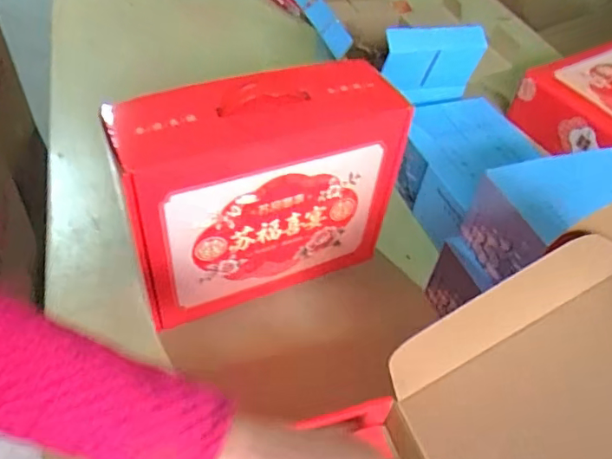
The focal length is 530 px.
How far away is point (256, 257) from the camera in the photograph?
2.176 feet

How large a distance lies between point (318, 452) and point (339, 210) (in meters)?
0.359

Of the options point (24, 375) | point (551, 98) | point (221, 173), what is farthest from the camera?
point (551, 98)

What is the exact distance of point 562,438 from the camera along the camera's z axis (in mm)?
463

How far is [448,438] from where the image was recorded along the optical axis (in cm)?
50.0

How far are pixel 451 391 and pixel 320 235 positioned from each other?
265mm

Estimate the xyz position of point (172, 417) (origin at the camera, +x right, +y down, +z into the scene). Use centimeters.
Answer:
(-8.4, 11.9, 33.2)

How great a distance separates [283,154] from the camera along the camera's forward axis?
56.2 cm

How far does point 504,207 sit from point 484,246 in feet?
0.234

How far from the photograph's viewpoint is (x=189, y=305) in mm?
662

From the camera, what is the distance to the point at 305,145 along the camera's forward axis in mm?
568

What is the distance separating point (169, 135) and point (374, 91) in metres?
0.252

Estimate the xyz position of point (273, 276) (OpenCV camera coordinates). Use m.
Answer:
(-0.044, 0.064, 0.709)

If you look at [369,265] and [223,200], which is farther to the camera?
[369,265]

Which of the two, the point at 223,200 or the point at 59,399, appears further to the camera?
the point at 223,200

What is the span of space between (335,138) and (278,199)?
96 millimetres

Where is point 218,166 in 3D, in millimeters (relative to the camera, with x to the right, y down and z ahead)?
(-90, -64, 537)

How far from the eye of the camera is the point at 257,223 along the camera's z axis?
0.620m

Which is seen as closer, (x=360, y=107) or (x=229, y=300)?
(x=360, y=107)

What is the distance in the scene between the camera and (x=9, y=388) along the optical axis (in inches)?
12.19

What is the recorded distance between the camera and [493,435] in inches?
19.17

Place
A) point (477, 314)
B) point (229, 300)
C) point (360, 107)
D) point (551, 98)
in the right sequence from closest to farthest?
1. point (477, 314)
2. point (360, 107)
3. point (229, 300)
4. point (551, 98)

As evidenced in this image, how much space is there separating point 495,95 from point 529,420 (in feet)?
2.918
